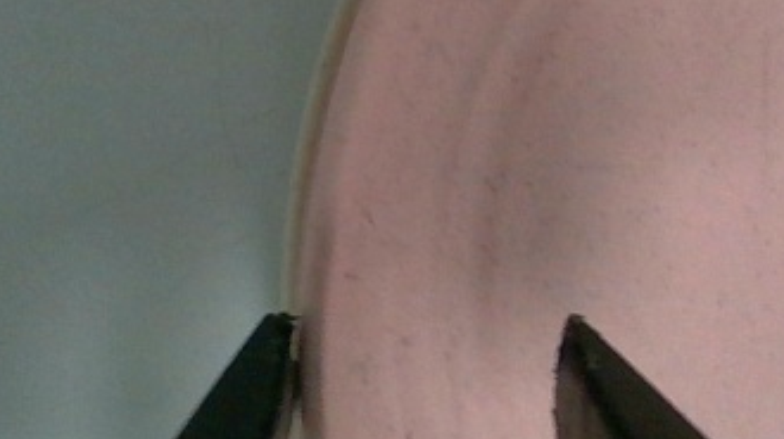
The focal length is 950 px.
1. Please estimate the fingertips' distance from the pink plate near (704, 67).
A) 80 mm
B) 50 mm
A
